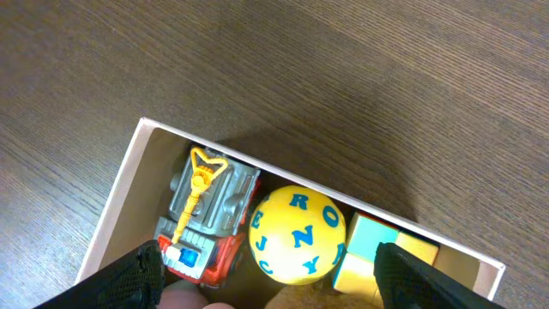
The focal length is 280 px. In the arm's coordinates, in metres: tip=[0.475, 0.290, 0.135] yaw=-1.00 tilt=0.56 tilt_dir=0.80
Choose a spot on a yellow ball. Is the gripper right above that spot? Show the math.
Yellow ball: at (296, 234)
Where the gripper would land: (290, 225)
Gap right in the image ≈ 0.003 m
Gap up in the image ≈ -0.006 m
Image right, in the arm's axes = (cos(yaw), sin(yaw)) = (cos(-1.00), sin(-1.00)) = (0.540, -0.841)
Image up, in the arm's axes = (-sin(yaw), cos(yaw)) = (0.841, 0.540)
Move = gap right · image right + gap up · image up = 0.003 · (0.540, -0.841) + (-0.006) · (0.841, 0.540) = (-0.003, -0.006) m
Goal = tip + move = (0.475, 0.290) + (-0.003, -0.006) = (0.472, 0.284) m
Length of the move = √((-0.003)² + (-0.006)²) = 0.007 m
Lined up (within 0.02 m)? 0.007 < 0.02, so yes
